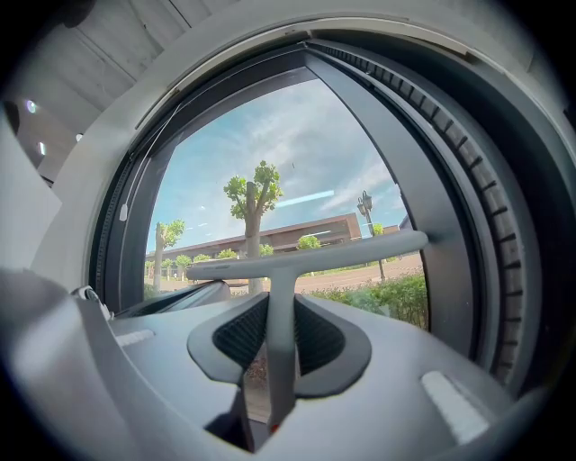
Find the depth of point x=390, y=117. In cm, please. 8.8 centimetres.
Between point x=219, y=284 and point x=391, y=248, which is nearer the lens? Point x=391, y=248.
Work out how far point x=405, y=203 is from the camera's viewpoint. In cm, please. 10.8 centimetres.
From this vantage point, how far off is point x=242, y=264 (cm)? 12.1 centimetres.
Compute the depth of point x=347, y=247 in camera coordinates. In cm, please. 10.3 centimetres.
